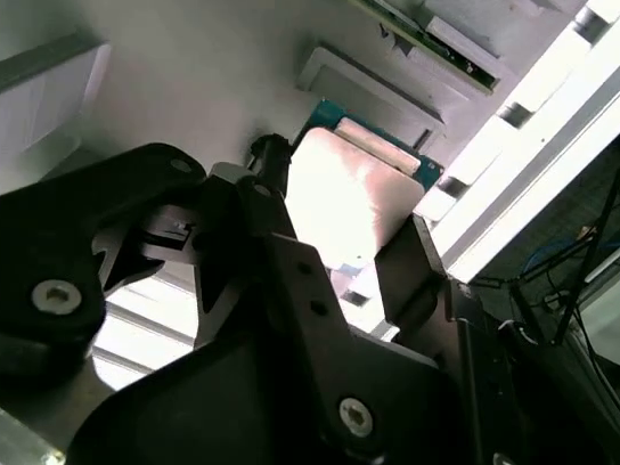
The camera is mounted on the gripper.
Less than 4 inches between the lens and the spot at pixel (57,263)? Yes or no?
Yes.
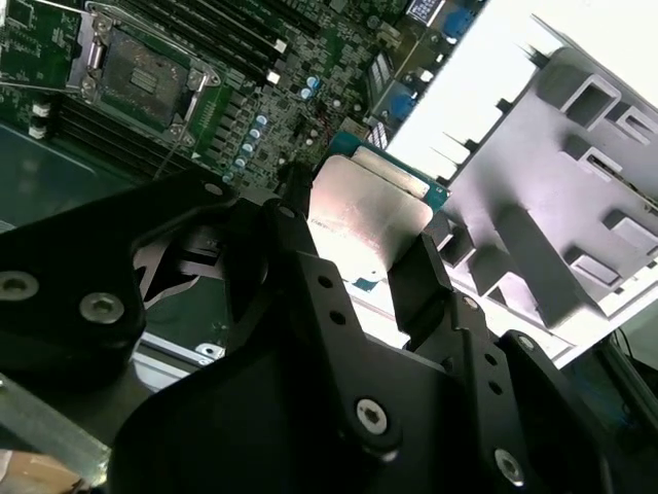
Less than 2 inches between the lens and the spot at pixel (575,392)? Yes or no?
No.
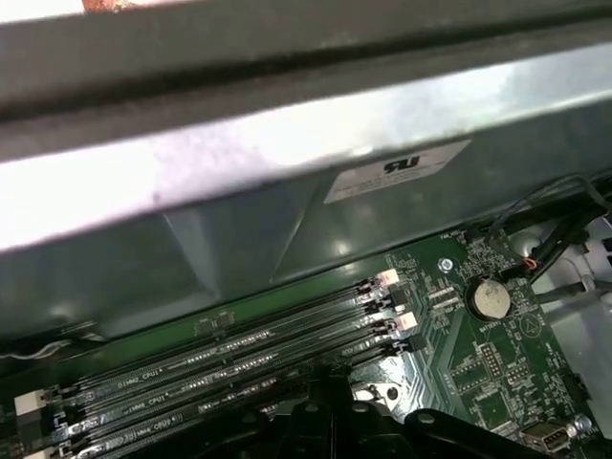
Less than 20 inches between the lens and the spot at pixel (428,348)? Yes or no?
Yes.
